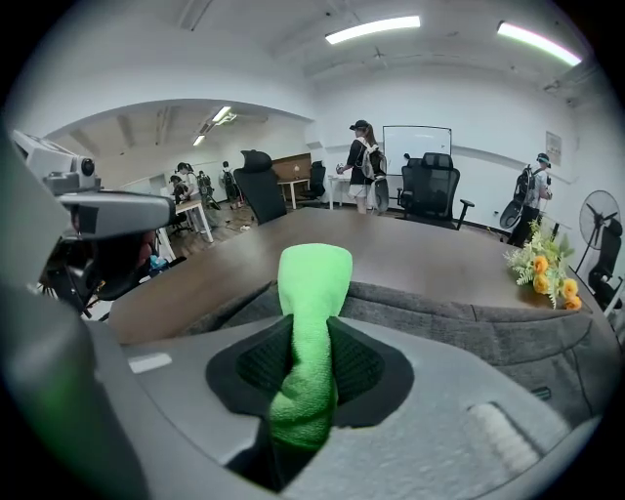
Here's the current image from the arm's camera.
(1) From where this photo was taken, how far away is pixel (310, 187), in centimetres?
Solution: Approximately 357.0 centimetres
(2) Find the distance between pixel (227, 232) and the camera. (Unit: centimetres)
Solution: Approximately 274.0 centimetres
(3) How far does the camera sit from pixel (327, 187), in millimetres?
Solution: Approximately 3432 millimetres
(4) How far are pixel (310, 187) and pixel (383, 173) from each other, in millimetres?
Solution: Approximately 2197 millimetres
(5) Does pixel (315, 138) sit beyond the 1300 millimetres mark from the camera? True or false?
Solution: True
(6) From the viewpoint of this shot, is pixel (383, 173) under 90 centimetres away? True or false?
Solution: False
